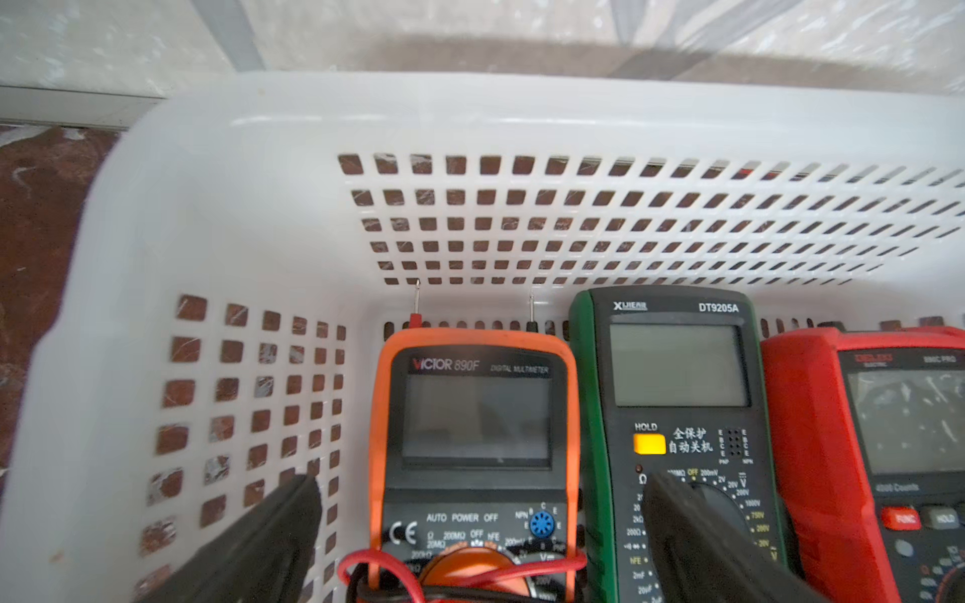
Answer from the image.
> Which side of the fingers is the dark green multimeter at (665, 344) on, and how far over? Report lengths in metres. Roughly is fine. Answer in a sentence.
In the left-right direction, the dark green multimeter at (665, 344) is displaced from the claw by 0.09 metres right.
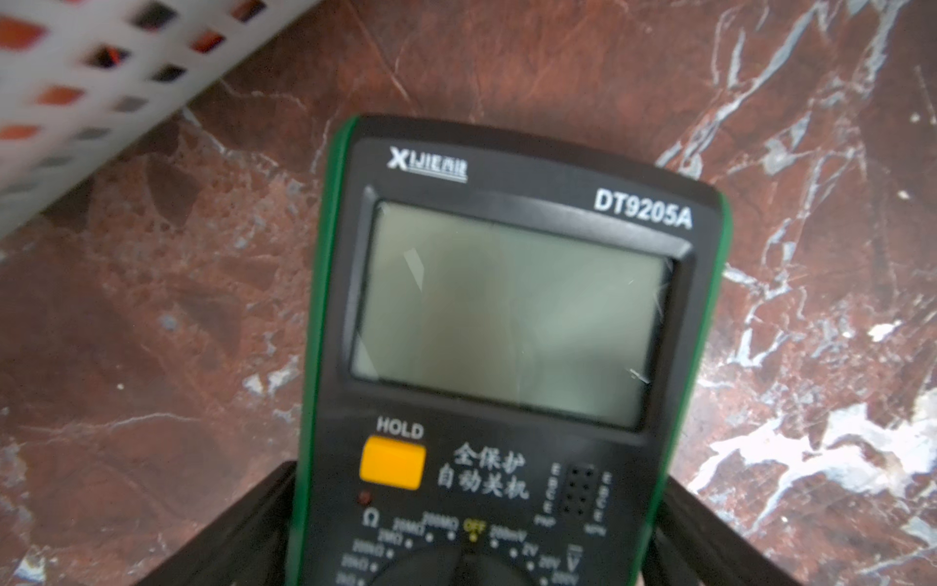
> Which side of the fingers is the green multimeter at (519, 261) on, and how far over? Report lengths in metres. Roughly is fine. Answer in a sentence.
In the left-right direction, the green multimeter at (519, 261) is displaced from the claw by 0.01 metres right.
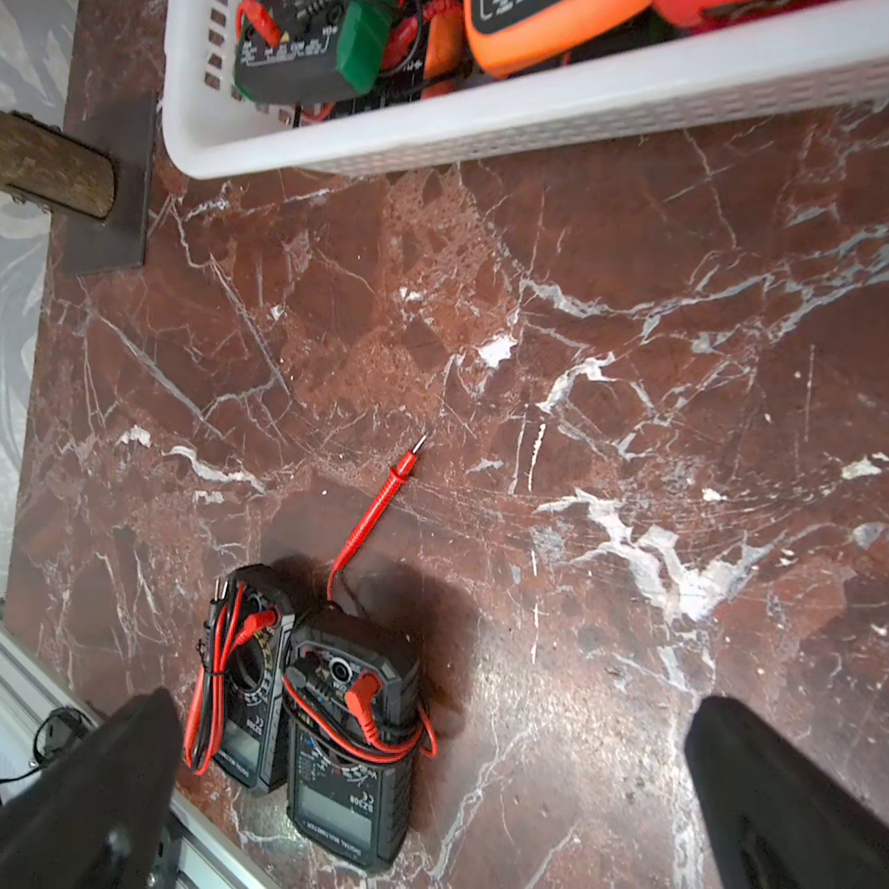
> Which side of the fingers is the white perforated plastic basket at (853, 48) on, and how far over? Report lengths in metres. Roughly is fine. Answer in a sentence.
In the left-right direction, the white perforated plastic basket at (853, 48) is displaced from the claw by 0.10 metres right.
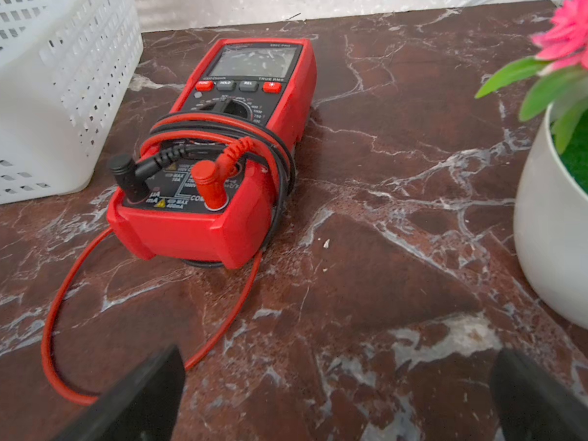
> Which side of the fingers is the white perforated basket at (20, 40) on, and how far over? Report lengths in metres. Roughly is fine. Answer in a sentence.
In the left-right direction, the white perforated basket at (20, 40) is displaced from the claw by 0.15 metres left.
